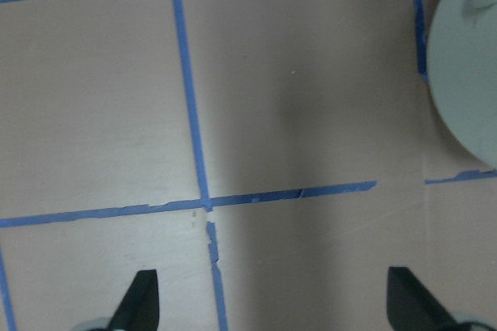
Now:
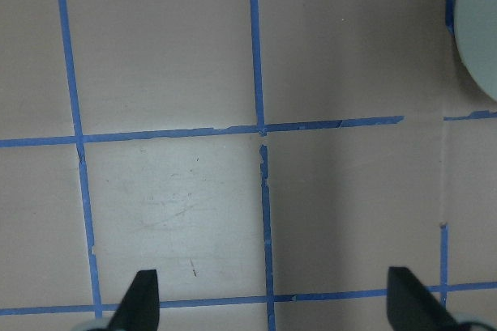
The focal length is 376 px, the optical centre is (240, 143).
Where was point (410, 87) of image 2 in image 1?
[382, 147]
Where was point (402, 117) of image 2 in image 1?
[374, 183]
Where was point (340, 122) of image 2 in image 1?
[300, 192]
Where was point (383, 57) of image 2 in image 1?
[347, 113]
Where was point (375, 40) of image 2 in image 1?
[337, 93]
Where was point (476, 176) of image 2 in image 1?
[467, 247]
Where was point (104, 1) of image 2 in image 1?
[9, 62]
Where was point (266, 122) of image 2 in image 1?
[211, 195]
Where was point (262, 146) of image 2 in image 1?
[208, 224]
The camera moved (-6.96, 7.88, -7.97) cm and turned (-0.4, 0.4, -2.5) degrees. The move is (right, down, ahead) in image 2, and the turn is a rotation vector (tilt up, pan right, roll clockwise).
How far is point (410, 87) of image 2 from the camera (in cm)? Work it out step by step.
In image 1: (382, 147)
Lens distortion: small
Corrected for the turn = (382, 147) rotated by (0.4, -0.4, 2.5) degrees = (379, 150)
Shift in y = 150 − 87 = 63 px
Pixels from centre = 150 − 143 = 7 px
Depth = (focal length × move down − pixels from centre × move ahead) ÷ shift = (376 × 7.88 − 7 × (-7.97)) ÷ 63 = (2962.88 − (-55.79)) ÷ 63 = 3018.67 ÷ 63 = 47.9 cm
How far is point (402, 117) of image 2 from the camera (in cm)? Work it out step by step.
In image 1: (374, 183)
Lens distortion: small
Corrected for the turn = (374, 183) rotated by (0.4, -0.4, 2.5) degrees = (369, 186)
Shift in y = 186 − 117 = 69 px
Pixels from centre = 186 − 143 = 43 px
Depth = (focal length × move down − pixels from centre × move ahead) ÷ shift = (376 × 7.88 − 43 × (-7.97)) ÷ 69 = (2962.88 − (-342.71)) ÷ 69 = 3305.59 ÷ 69 = 47.9 cm
